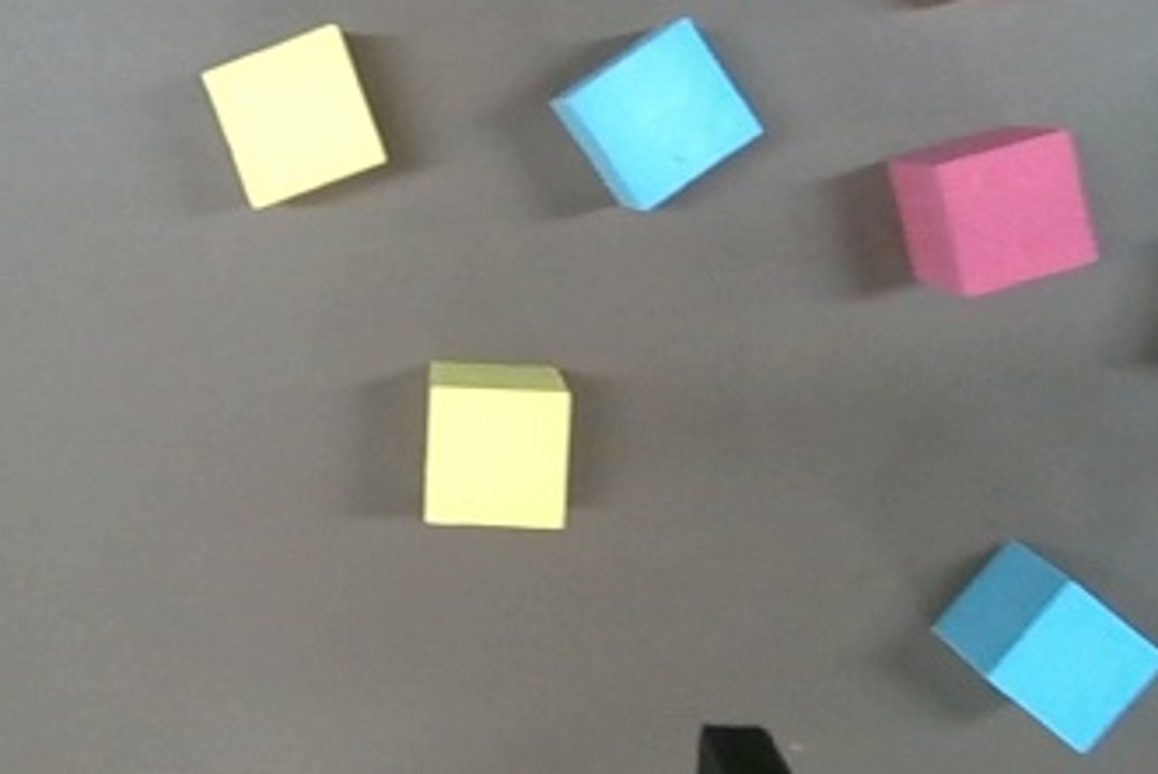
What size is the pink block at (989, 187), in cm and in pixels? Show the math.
Physical size ≈ 6.8 cm
Edges: (976, 135), (1013, 284)
Apparent size = √((1013 − 976)² + (284 − 135)²) = 154 px
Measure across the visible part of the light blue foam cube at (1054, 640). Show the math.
Physical size ≈ 5.6 cm
Edges: (1010, 694), (1090, 597)
Apparent size = √((1090 − 1010)² + (694 − 597)²) = 126 px
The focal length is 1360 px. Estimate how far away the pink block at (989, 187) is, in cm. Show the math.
Depth = focal length × physical size / apparent size = 1360 × 6.8 / 154 = 60.1 cm
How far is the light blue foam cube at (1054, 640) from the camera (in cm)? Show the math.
Depth = focal length × physical size / apparent size = 1360 × 5.6 / 126 = 60.4 cm
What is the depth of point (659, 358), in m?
0.654
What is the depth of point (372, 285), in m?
0.650
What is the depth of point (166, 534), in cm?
66.6
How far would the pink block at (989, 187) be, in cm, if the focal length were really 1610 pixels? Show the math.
Depth = focal length × physical size / apparent size = 1610 × 6.8 / 154 = 71.1 cm
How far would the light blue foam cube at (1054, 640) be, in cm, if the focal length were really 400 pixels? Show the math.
Depth = focal length × physical size / apparent size = 400 × 5.6 / 126 = 17.8 cm
